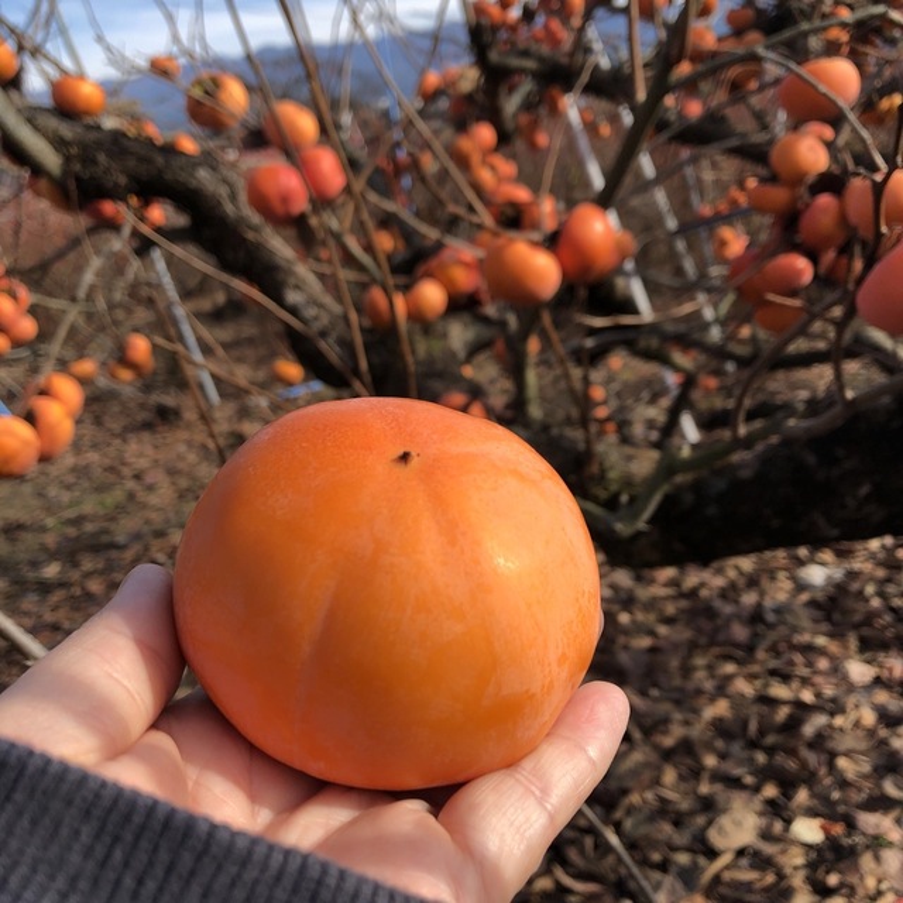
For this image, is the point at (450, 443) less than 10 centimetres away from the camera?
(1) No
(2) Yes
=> 1
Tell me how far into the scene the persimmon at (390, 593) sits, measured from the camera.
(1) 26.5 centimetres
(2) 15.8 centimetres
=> 1
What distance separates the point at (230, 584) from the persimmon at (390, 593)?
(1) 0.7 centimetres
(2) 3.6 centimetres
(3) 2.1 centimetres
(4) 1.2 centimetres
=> 2
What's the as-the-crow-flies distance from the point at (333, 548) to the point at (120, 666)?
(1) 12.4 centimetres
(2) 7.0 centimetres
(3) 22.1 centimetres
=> 2
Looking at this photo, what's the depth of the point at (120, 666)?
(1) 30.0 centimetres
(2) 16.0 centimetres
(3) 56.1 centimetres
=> 1
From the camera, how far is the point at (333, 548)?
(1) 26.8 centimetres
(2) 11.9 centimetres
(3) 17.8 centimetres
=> 1
